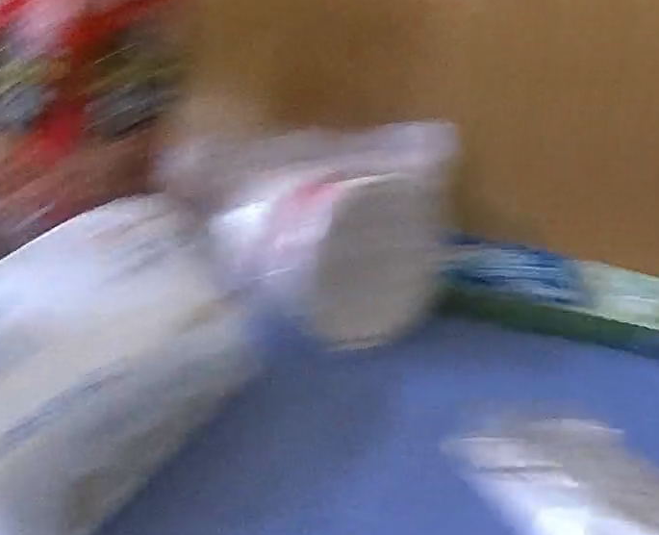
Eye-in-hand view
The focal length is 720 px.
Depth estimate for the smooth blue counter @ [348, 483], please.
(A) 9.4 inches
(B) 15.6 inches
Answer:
(A)
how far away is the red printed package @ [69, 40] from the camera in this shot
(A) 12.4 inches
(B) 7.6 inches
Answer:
(A)
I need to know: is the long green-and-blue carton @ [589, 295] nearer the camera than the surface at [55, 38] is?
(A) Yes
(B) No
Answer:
(B)
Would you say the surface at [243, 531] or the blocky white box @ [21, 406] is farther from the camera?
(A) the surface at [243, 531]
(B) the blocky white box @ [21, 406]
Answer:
(A)
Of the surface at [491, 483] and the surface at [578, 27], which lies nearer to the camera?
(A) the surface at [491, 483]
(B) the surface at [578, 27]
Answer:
(A)
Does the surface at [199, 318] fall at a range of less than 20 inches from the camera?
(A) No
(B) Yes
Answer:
(B)
